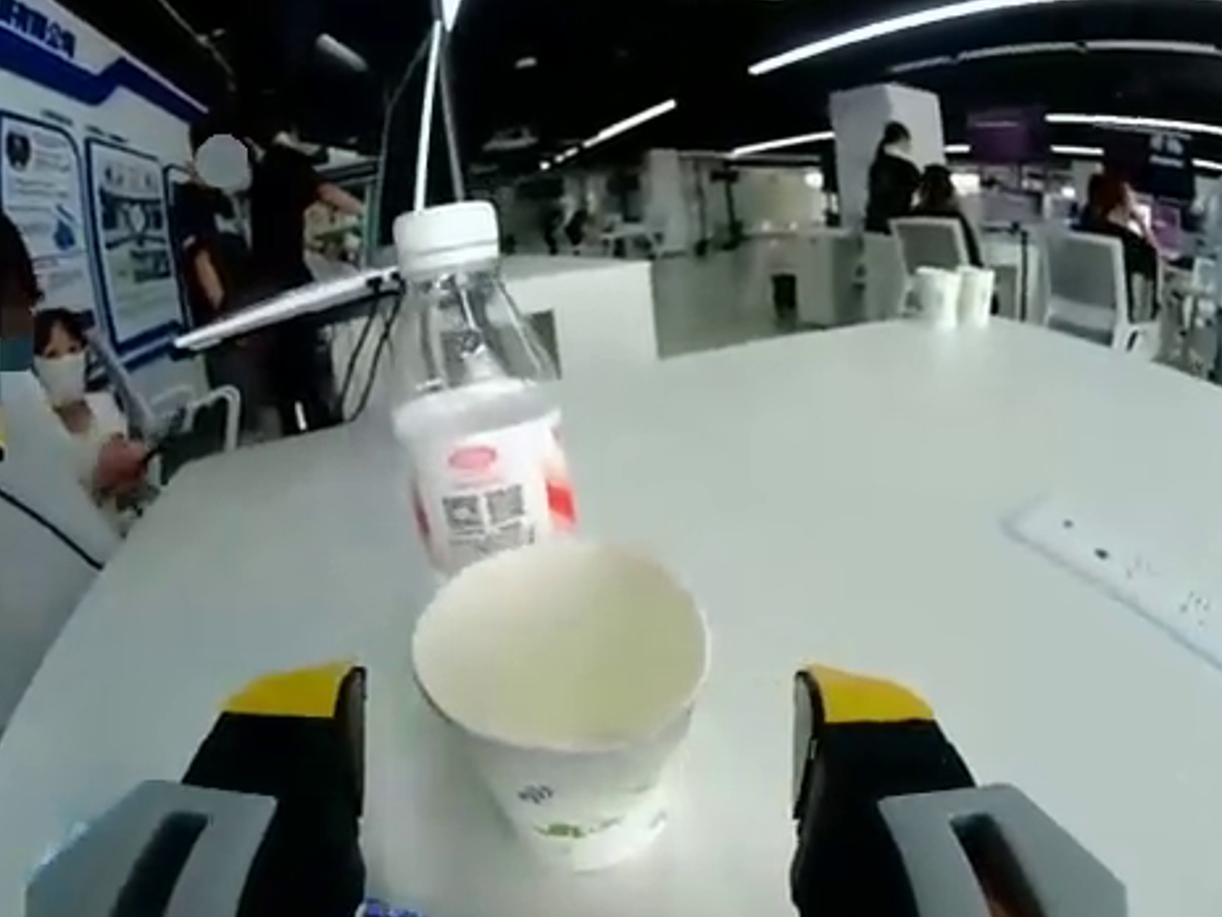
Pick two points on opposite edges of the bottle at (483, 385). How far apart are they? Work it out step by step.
Real size ~ 5.1 cm
Edges: (395, 398), (554, 375)
Apparent size = sqrt((554 - 395)**2 + (398 - 375)**2) = 161 px
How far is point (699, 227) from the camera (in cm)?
485.0
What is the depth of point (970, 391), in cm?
44.2
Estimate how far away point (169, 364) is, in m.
2.544
